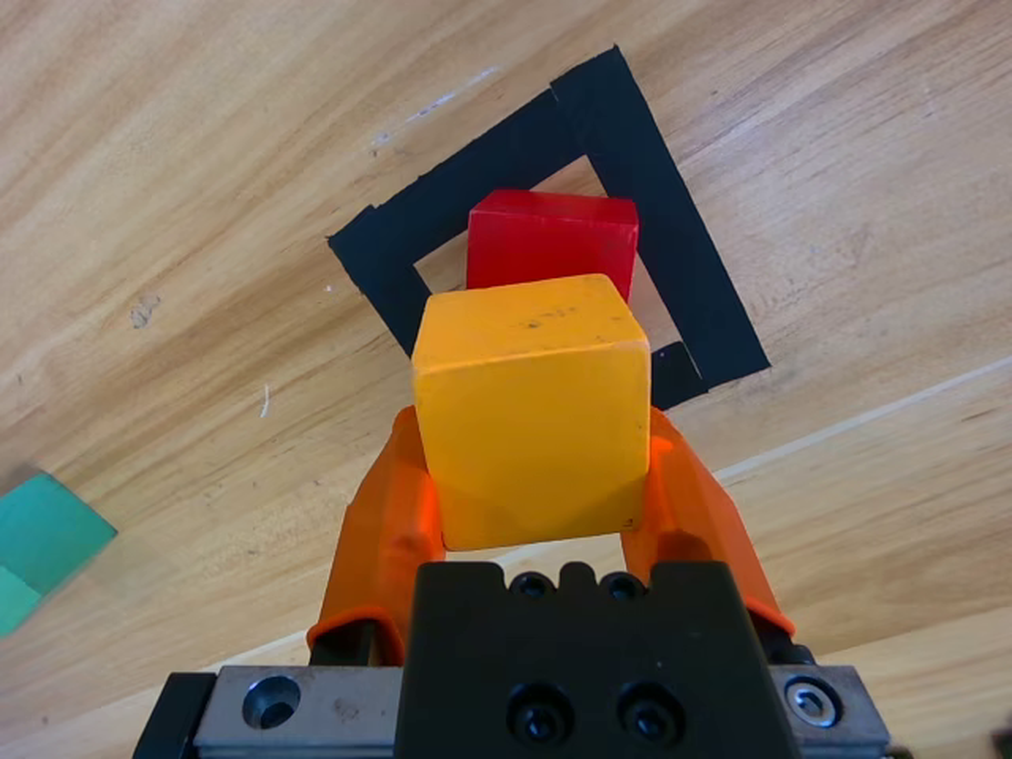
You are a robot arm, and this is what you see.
(1) If the robot grabbed at the view's centre and missed the green cube at (51,533), on which side of the green cube at (51,533) did that attempt land, right or left?
a: left b: right
Solution: b
(2) For someone facing the lens head-on, which arm, left or right, could reach the green cube at (51,533) without crossing their body?
a: right b: left
Solution: a
